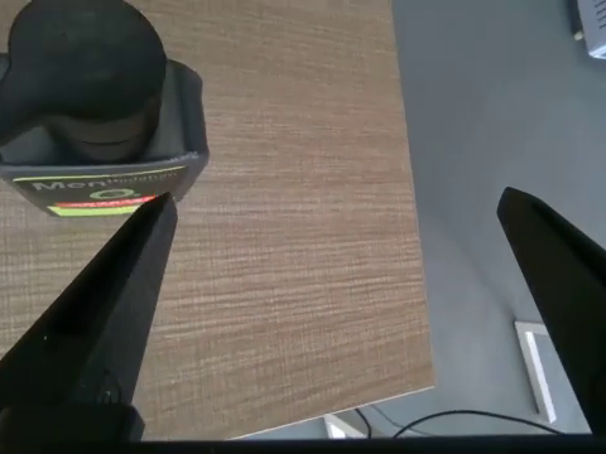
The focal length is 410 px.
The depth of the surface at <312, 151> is 25 centimetres.
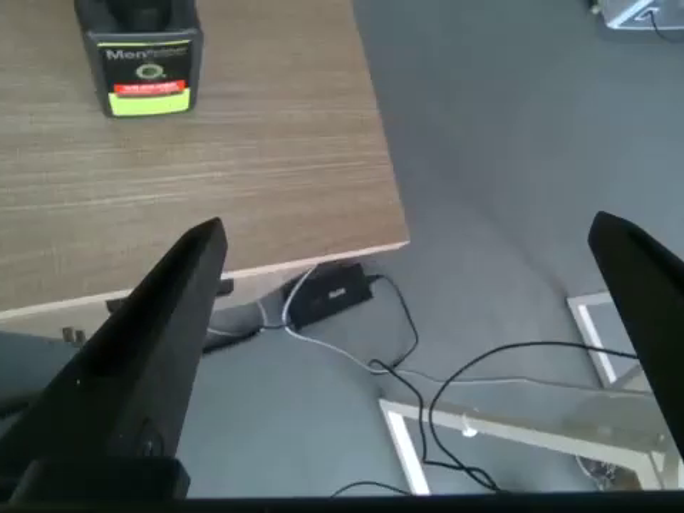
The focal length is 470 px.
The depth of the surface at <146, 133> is 34 centimetres.
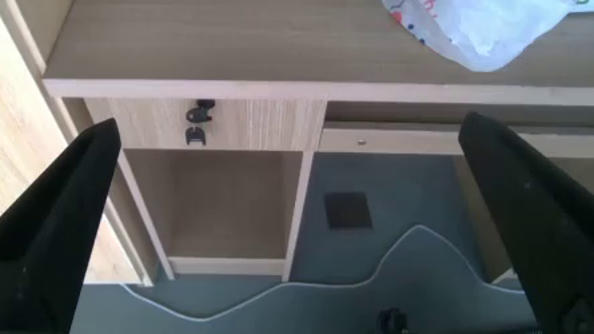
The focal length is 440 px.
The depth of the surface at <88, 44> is 49 centimetres.
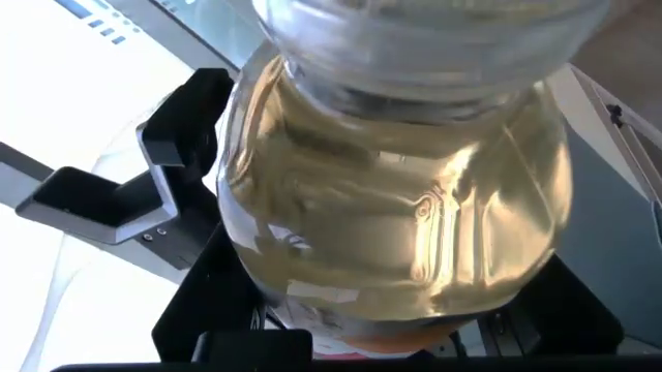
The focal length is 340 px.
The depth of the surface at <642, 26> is 68 centimetres.
